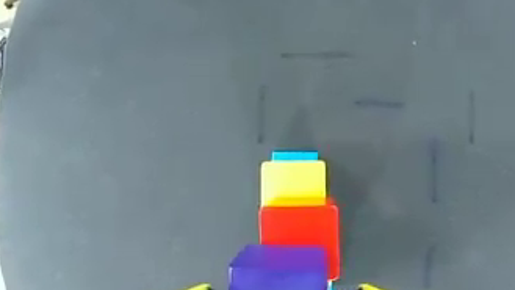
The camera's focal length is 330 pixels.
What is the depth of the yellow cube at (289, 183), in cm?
15.2
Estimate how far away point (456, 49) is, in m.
0.23
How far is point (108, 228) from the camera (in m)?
0.26
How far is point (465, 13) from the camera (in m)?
0.22
